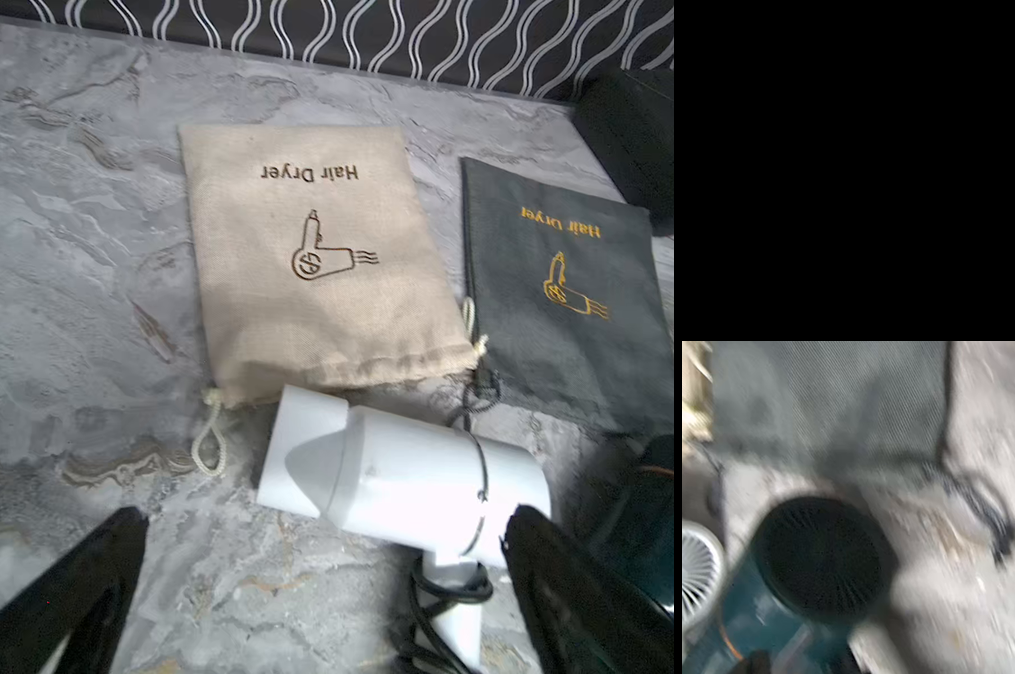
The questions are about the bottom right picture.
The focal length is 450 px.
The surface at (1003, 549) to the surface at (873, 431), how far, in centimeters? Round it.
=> Straight line: 9 cm.
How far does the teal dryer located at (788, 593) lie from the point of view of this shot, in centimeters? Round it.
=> It's roughly 20 cm from the lens.
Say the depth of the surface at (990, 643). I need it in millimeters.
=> The camera is 195 mm from the surface at (990, 643).
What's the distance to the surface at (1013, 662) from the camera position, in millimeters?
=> That's 186 mm.
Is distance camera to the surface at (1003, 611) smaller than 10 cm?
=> no
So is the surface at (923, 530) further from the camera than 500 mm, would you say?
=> no
